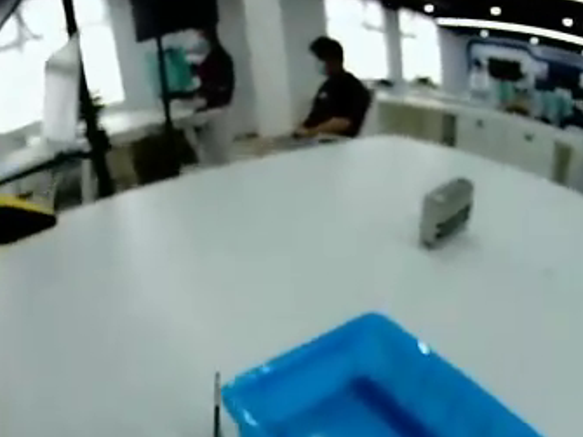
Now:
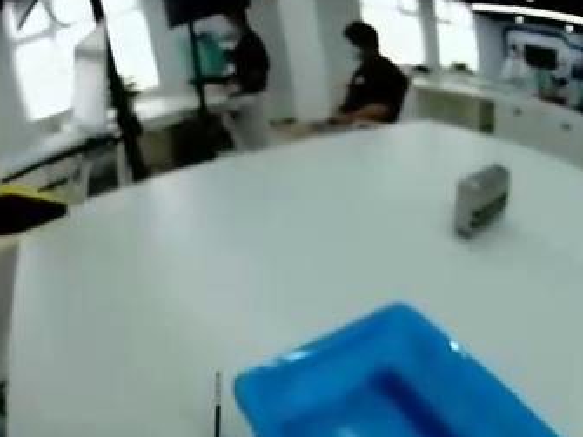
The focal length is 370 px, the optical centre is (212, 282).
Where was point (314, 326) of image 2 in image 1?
[288, 336]
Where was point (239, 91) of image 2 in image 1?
[204, 106]
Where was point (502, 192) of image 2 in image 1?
[466, 204]
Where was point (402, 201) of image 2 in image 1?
[368, 214]
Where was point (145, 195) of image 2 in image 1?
[121, 208]
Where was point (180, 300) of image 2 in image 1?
[156, 313]
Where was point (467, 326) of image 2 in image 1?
[435, 331]
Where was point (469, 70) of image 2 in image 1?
[432, 83]
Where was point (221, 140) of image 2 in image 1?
[186, 155]
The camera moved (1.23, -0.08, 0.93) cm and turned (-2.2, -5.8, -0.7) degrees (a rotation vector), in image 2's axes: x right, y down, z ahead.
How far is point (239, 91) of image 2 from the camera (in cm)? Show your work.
Same point in image 1: (204, 106)
Lens distortion: too large to triangulate
Depth by eye ~ 208.1 cm
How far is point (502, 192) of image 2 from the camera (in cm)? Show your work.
Same point in image 1: (466, 204)
Lens distortion: too large to triangulate
Depth by eye ~ 34.8 cm
